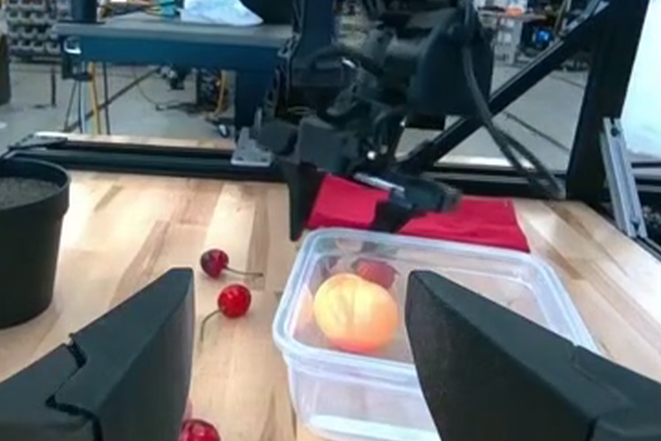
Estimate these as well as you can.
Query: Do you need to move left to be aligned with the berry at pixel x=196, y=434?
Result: Yes
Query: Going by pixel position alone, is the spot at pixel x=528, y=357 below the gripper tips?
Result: Yes
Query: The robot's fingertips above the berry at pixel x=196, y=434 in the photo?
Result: Yes
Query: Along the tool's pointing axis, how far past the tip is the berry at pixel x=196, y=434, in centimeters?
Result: Around 15.3 centimeters
